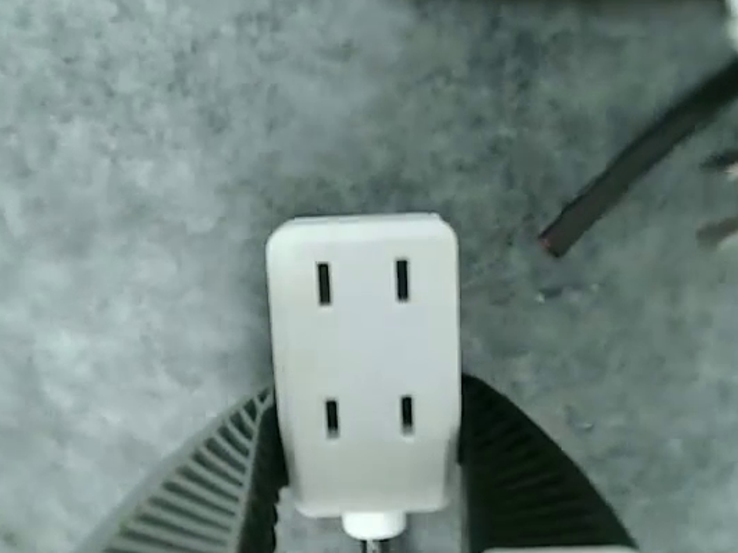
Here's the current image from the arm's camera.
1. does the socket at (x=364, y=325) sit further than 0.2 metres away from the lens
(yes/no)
No.
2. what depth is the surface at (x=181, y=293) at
About 0.108 metres.
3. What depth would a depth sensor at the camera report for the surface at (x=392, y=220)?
About 0.092 metres.
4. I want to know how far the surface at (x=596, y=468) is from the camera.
About 0.118 metres.
